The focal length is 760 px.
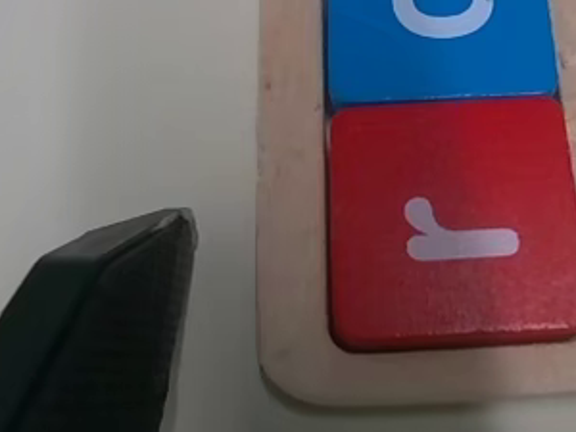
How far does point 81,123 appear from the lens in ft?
0.369

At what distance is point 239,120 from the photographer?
0.108 m

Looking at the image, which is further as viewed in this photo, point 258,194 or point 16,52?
point 16,52

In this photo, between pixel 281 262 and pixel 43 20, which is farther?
pixel 43 20

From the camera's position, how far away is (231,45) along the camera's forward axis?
0.369ft

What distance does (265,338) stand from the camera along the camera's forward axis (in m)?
0.092

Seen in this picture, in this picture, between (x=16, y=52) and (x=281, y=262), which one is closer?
(x=281, y=262)

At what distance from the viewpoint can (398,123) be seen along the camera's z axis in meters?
0.092

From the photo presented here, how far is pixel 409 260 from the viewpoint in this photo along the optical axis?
8.7 cm

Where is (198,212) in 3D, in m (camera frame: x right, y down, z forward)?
(-0.012, -0.001, 0.104)

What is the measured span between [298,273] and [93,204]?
33 millimetres

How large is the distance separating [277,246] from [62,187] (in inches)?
1.34

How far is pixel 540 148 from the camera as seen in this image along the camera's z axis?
0.089m

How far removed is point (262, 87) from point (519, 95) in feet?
0.112

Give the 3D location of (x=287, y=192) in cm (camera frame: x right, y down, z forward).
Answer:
(0.0, -0.3, 9.6)

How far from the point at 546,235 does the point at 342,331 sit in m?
0.026

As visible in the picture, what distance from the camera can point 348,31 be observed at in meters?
0.098

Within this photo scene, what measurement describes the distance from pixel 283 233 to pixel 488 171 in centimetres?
2.6

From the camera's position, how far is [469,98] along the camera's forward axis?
92 mm

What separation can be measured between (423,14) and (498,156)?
0.022 m

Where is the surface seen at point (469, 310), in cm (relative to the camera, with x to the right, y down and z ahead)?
(2.0, 1.1, 8.4)
